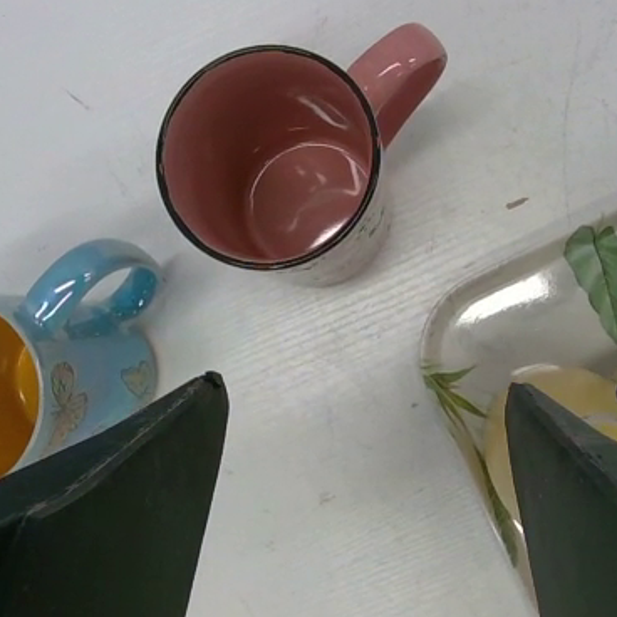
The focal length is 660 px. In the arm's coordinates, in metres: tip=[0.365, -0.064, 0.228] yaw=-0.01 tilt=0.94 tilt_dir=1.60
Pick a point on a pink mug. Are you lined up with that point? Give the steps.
Pink mug: pixel (274, 134)
Going straight down, the gripper lands at: (402, 370)
Offset right in the image: about -0.063 m
Offset up in the image: about 0.119 m
Image right, in the arm's axes = (cos(yaw), sin(yaw)) = (cos(-0.01), sin(-0.01)) = (1.000, -0.010)
Image up, in the arm's axes = (-sin(yaw), cos(yaw)) = (0.010, 1.000)
Move = offset right * image right + offset up * image up = -0.063 * (1.000, -0.010) + 0.119 * (0.010, 1.000) = (-0.062, 0.120) m
Goal = tip + move = (0.365, -0.064) + (-0.062, 0.120) = (0.303, 0.056) m
Distance to move = sqrt((-0.062)^2 + 0.120^2) = 0.135 m
Lined up (within 0.02 m)? 0.135 >= 0.02, so no
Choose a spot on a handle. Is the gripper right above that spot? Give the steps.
Handle: pixel (404, 64)
Going straight down, the gripper lands at: (402, 370)
Offset right in the image: about 0.005 m
Offset up in the image: about 0.124 m
Image right, in the arm's axes = (cos(yaw), sin(yaw)) = (cos(-0.01), sin(-0.01)) = (1.000, -0.010)
Image up, in the arm's axes = (-sin(yaw), cos(yaw)) = (0.010, 1.000)
Move = offset right * image right + offset up * image up = 0.005 * (1.000, -0.010) + 0.124 * (0.010, 1.000) = (0.006, 0.124) m
Goal = tip + move = (0.365, -0.064) + (0.006, 0.124) = (0.371, 0.060) m
Distance to move = sqrt(0.006^2 + 0.124^2) = 0.124 m
Lined up (within 0.02 m)? 0.124 >= 0.02, so no
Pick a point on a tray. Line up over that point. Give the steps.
Tray: pixel (612, 287)
Going straight down, the gripper lands at: (402, 370)
Offset right in the image: about 0.113 m
Offset up in the image: about 0.045 m
Image right, in the arm's axes = (cos(yaw), sin(yaw)) = (cos(-0.01), sin(-0.01)) = (1.000, -0.010)
Image up, in the arm's axes = (-sin(yaw), cos(yaw)) = (0.010, 1.000)
Move = offset right * image right + offset up * image up = 0.113 * (1.000, -0.010) + 0.045 * (0.010, 1.000) = (0.113, 0.044) m
Goal = tip + move = (0.365, -0.064) + (0.113, 0.044) = (0.478, -0.020) m
Distance to move = sqrt(0.113^2 + 0.044^2) = 0.121 m
Lined up to begin with (within 0.02 m)? 0.121 >= 0.02, so no
